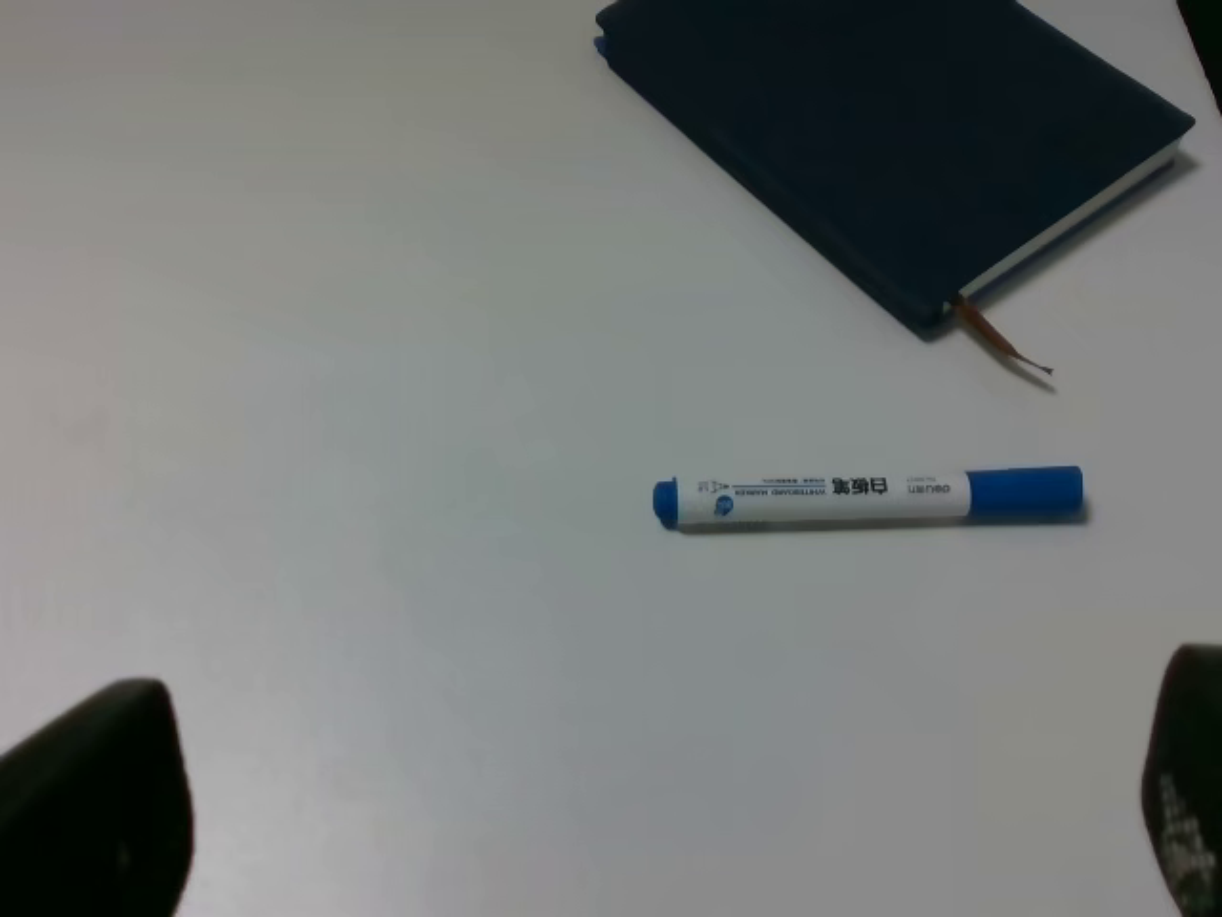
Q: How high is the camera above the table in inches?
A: 13.3 in
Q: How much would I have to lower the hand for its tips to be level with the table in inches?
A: 8.6 in
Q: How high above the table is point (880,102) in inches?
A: 0.7 in
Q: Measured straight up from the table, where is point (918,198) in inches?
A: 0.6 in
